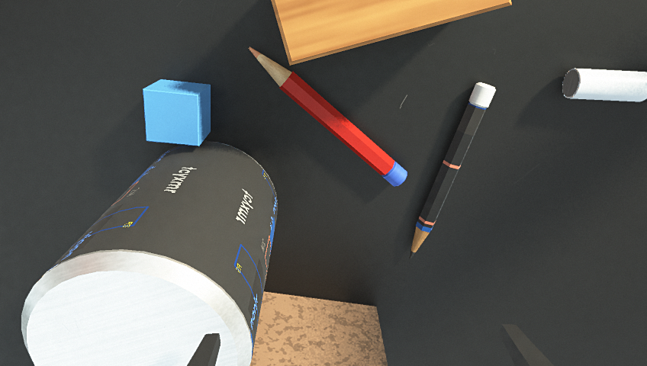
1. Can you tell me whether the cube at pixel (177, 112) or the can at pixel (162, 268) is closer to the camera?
the can
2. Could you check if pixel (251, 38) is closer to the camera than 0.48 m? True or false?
true
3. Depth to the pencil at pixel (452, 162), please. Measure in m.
0.216 m
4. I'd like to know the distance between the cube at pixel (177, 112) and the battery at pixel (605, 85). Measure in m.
0.200 m
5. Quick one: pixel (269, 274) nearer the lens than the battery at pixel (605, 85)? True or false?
false
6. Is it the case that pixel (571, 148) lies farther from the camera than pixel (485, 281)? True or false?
false
